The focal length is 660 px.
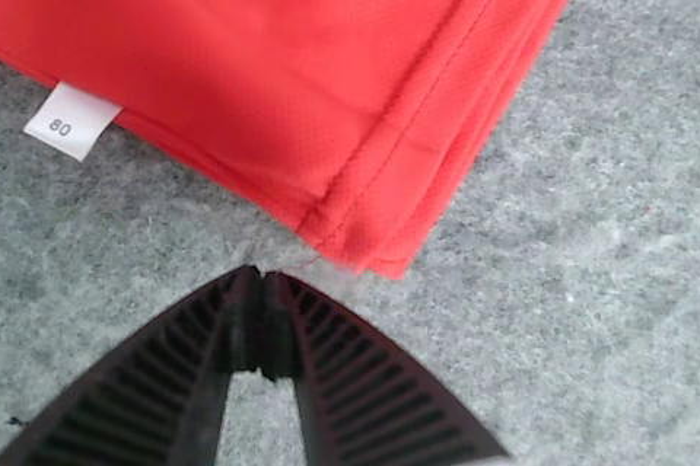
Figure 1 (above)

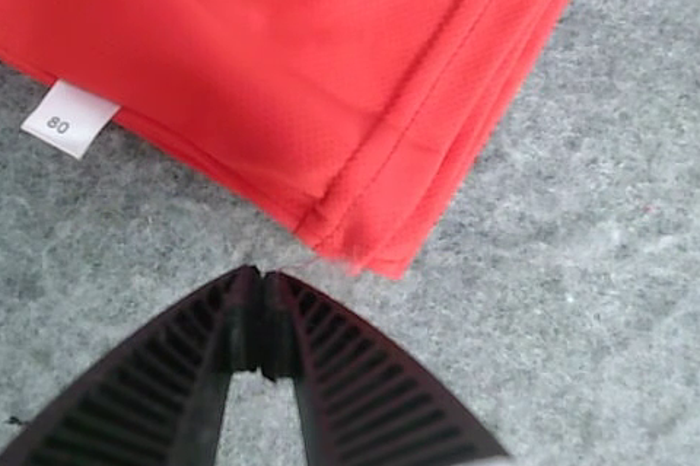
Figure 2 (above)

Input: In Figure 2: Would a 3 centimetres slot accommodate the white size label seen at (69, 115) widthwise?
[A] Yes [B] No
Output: [A]
